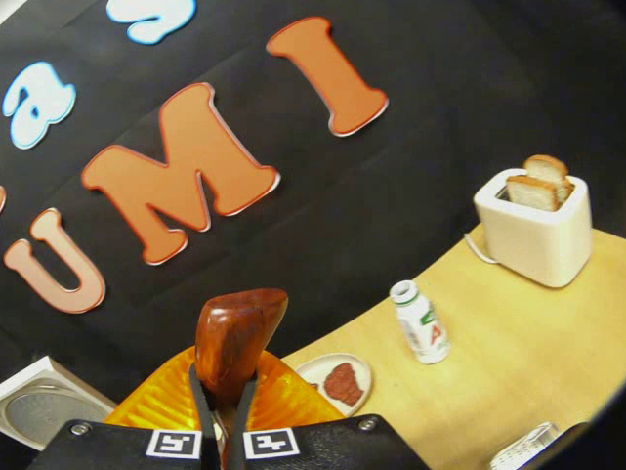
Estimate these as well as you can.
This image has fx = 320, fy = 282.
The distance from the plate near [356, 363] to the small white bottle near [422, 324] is 20.5 cm.
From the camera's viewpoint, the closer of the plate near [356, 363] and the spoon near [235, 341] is the spoon.
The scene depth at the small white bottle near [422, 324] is 42.4 cm.
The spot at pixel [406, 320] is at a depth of 42.6 cm.
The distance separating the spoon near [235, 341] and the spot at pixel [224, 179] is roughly 56.8 cm.
